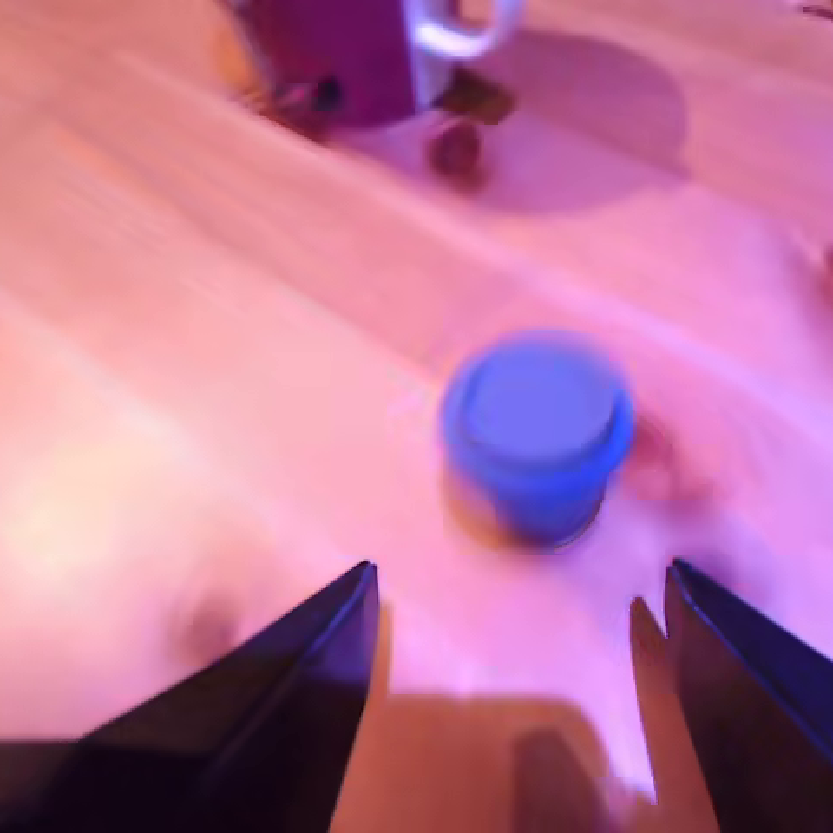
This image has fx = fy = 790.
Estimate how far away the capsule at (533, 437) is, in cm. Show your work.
Real size ≈ 3.6 cm
Edge pixels: (481, 490), (610, 361)
Apparent size = √((610 - 481)² + (490 - 361)²) = 182 px
Depth = focal length · real size / apparent size = 790 · 3.6 / 182 = 15.6 cm
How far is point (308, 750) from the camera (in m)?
0.098
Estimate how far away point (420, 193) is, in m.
0.249
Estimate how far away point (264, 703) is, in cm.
8.6
